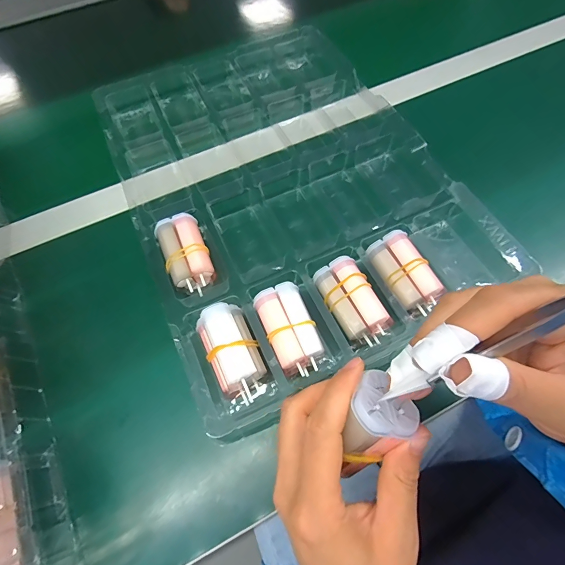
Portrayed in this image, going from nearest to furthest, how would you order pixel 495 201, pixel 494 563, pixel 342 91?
1. pixel 494 563
2. pixel 342 91
3. pixel 495 201

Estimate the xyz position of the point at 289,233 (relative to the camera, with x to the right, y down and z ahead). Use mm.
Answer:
(7, -46, 328)

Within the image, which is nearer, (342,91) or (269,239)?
(269,239)

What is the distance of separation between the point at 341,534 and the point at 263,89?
17.46 inches

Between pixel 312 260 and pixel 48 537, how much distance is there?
267mm

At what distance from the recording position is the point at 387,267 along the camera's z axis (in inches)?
10.87

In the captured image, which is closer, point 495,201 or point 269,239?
point 269,239

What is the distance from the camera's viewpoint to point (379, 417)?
16.8cm

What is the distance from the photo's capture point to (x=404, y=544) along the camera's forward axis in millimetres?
170

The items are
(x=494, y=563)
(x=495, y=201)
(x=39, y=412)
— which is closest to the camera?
(x=494, y=563)

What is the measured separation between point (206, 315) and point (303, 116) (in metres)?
0.262

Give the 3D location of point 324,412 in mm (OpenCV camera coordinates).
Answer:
(21, 64, 170)

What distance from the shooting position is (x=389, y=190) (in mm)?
339

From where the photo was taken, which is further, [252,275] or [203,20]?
[203,20]

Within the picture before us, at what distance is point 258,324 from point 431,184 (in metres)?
0.226

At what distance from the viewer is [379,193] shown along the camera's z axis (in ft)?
1.114

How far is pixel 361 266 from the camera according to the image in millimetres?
283

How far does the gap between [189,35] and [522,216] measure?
148.3cm

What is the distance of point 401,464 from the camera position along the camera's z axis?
0.577 feet

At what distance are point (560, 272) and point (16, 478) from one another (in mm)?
1525

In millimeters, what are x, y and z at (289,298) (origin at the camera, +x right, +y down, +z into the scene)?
(5, 12, 265)

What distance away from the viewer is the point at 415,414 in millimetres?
176

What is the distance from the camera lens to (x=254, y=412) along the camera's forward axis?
0.830ft
